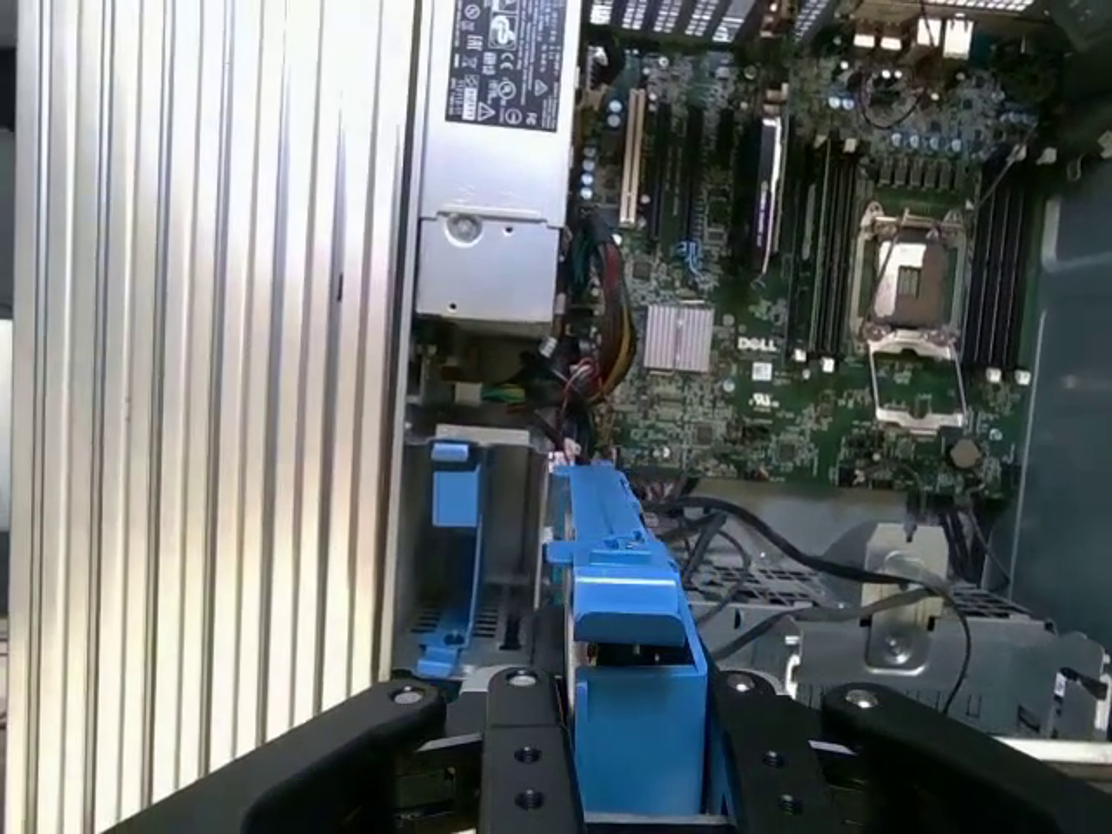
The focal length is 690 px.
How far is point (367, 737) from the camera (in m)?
0.097
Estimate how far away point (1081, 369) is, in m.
0.435
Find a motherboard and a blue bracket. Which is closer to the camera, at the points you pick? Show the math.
Motherboard: at (824, 225), depth ≈ 46.7 cm
Blue bracket: at (457, 461), depth ≈ 32.8 cm
Comparison: 32.8 < 46.7
Answer: blue bracket
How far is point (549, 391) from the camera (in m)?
0.416
